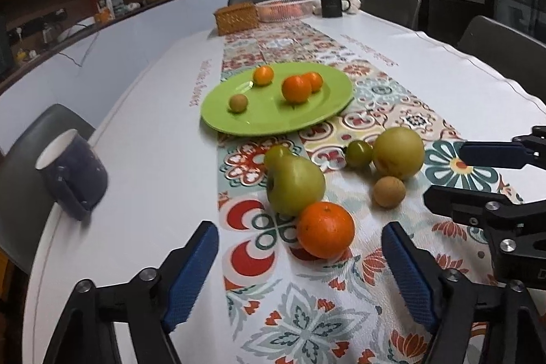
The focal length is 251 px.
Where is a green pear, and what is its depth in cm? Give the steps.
Location: (294, 183)
Edge pixels: (269, 202), (318, 167)
Span in the image = √((318 - 269)² + (202 - 167)²) = 60 px
True span ≈ 4.6 cm
Depth = focal length · true span / span in the image = 251 · 4.6 / 60 = 19.2 cm
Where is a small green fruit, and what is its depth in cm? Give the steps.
Location: (358, 154)
Edge pixels: (358, 169), (359, 140)
Span in the image = √((359 - 358)² + (169 - 140)²) = 29 px
True span ≈ 2.7 cm
Depth = focal length · true span / span in the image = 251 · 2.7 / 29 = 23.4 cm
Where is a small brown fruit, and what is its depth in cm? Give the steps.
Location: (389, 191)
Edge pixels: (382, 208), (394, 177)
Span in the image = √((394 - 382)² + (208 - 177)²) = 33 px
True span ≈ 2.7 cm
Depth = focal length · true span / span in the image = 251 · 2.7 / 33 = 20.5 cm
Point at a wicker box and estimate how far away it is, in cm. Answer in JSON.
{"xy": [236, 18], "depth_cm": 79.5}
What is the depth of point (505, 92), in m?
0.343
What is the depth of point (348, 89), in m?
0.323
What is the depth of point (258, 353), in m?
0.123
